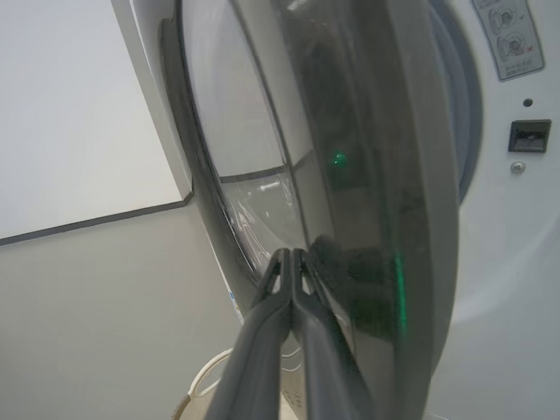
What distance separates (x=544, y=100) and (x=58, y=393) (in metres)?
0.909

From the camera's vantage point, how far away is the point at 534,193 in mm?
183

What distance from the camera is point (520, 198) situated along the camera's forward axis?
19.0 centimetres

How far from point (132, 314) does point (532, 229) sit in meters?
0.876

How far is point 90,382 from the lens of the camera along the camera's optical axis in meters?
0.620

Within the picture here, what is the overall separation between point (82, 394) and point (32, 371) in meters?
0.189

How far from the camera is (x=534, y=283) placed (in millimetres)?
193

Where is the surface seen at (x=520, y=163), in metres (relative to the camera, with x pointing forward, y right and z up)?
(0.182, 0.157, 0.031)

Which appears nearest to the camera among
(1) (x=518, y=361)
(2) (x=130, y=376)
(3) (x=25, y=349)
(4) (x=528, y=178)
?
(4) (x=528, y=178)

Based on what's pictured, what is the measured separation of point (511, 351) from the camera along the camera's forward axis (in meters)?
0.225

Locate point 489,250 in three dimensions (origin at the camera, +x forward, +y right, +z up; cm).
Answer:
(21.9, 16.3, -3.2)

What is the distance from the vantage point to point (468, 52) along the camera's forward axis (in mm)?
178

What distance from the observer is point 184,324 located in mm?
716

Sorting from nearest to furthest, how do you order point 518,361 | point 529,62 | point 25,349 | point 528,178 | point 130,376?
point 529,62 < point 528,178 < point 518,361 < point 130,376 < point 25,349

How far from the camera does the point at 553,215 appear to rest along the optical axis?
0.177m

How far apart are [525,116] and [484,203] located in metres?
0.065

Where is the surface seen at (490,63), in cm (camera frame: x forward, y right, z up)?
(17.2, 13.1, 9.1)

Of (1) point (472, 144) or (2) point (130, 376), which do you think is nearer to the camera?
(1) point (472, 144)

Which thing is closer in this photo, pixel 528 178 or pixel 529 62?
pixel 529 62

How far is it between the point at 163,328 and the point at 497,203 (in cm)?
75.2

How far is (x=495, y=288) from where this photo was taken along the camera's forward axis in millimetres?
220

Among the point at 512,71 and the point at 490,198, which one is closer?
the point at 512,71

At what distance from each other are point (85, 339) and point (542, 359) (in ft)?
2.978
